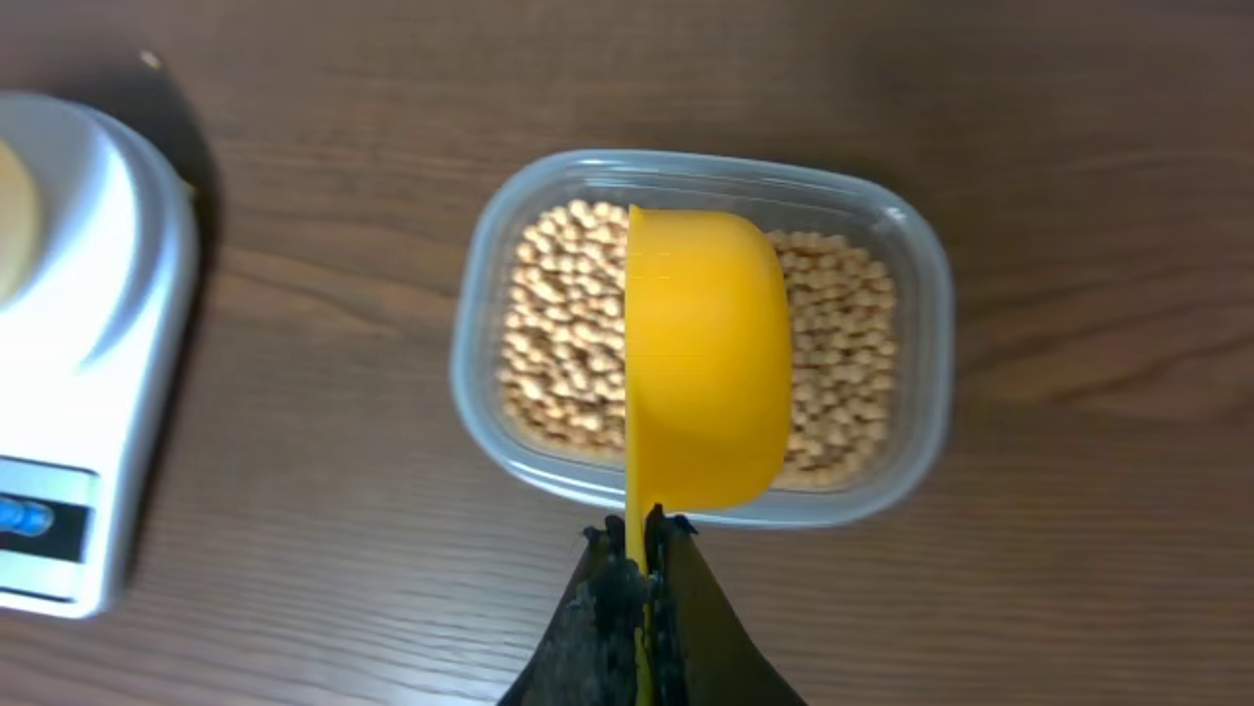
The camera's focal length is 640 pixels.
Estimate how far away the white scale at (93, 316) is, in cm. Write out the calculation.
Real span ≈ 21.6 cm
Edges: (98, 112), (98, 610)
Span in pixels = 610 - 112 = 498 px
Depth = focal length · real span / span in pixels = 640 · 21.6 / 498 = 27.8 cm
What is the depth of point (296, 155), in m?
0.310
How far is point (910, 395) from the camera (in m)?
0.206
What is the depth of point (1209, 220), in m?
0.279
